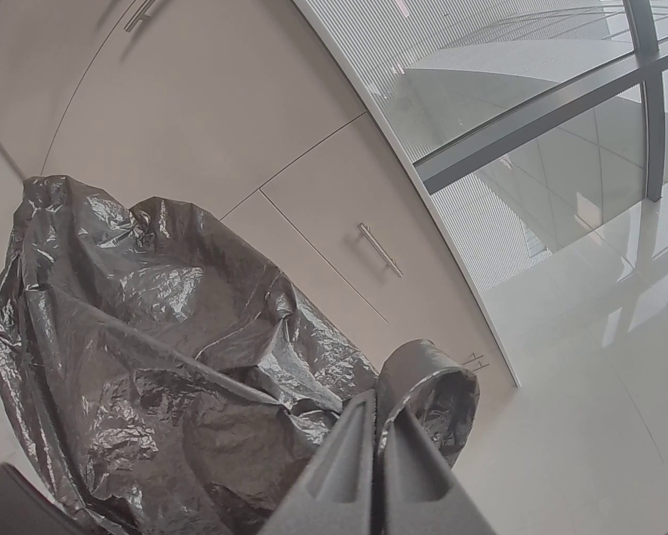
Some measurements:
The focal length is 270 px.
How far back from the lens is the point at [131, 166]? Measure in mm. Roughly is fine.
429 mm.
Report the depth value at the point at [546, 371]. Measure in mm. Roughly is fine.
918 mm.
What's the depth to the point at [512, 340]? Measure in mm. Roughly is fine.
1121 mm.
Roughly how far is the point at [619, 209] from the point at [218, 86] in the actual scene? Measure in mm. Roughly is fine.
1863 mm.
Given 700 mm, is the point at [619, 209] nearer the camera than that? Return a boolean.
False
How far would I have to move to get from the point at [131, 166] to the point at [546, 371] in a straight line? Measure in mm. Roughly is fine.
1515 mm.
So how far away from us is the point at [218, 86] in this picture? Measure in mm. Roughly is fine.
349 mm.
